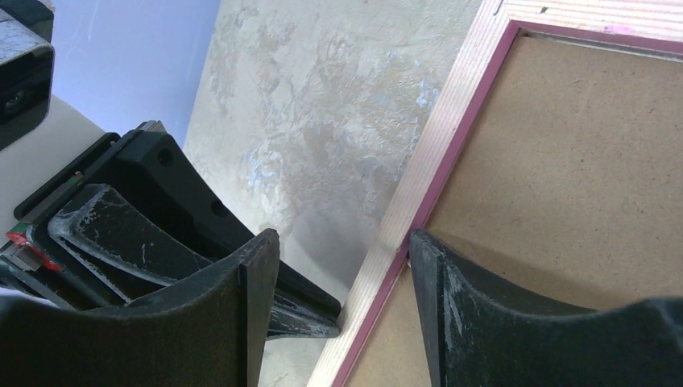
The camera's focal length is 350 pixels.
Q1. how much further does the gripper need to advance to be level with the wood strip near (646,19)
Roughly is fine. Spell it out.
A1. twenty-two millimetres

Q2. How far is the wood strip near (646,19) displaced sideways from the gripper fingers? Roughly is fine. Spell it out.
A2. eighty-nine millimetres to the right

